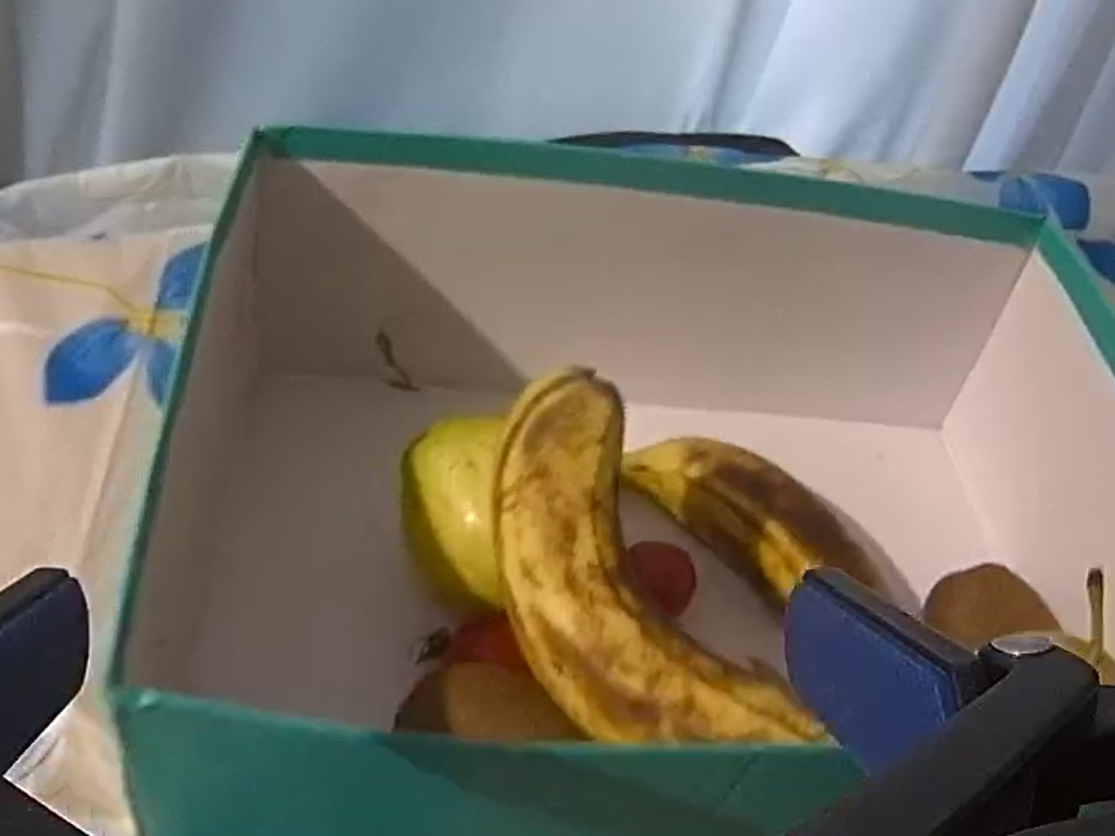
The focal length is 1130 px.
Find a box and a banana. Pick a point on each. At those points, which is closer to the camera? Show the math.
Box: pixel (923, 355), depth ≈ 40.9 cm
Banana: pixel (741, 505), depth ≈ 35.6 cm
Comparison: 35.6 < 40.9
Closer to the camera: banana
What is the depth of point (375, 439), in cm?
40.2
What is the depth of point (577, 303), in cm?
39.9
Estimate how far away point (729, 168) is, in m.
0.362
